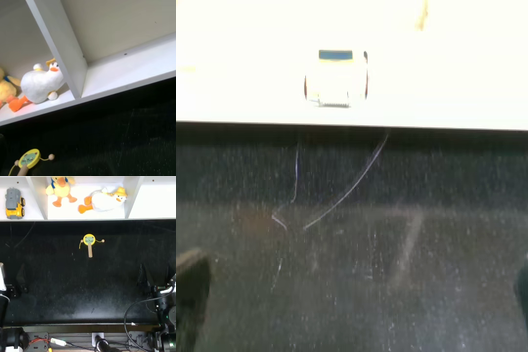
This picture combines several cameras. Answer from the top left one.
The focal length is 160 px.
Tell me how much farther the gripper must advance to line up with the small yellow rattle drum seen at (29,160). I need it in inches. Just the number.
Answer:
6.1
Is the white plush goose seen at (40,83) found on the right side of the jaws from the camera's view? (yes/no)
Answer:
No.
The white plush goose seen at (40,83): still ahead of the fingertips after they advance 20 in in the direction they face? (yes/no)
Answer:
No.
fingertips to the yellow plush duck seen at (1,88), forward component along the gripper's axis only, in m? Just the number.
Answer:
0.322
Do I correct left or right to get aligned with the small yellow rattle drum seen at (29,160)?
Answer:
left
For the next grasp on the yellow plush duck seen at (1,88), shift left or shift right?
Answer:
left
